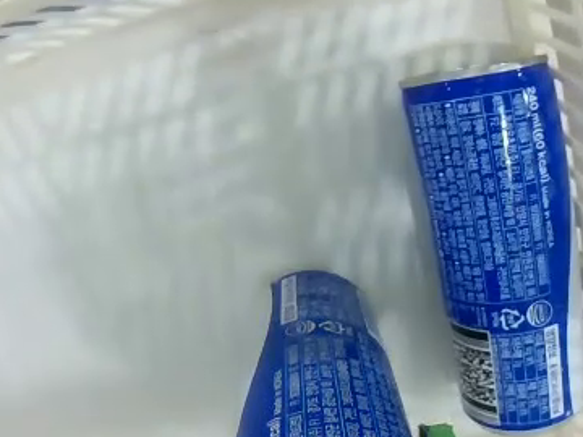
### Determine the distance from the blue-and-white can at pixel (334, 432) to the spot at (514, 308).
93 millimetres

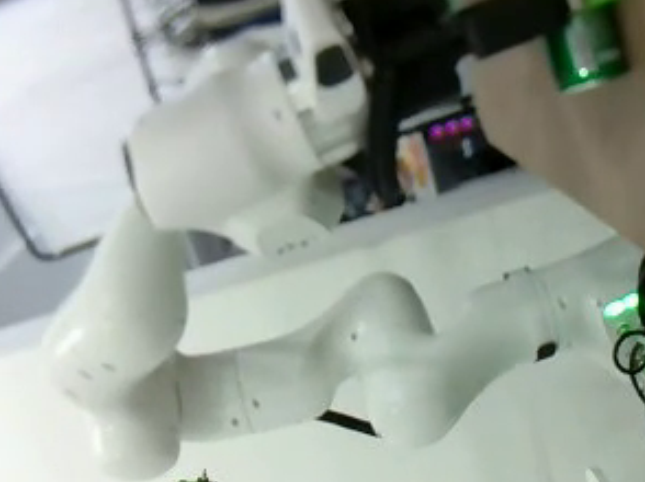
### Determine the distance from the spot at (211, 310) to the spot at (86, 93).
755 millimetres

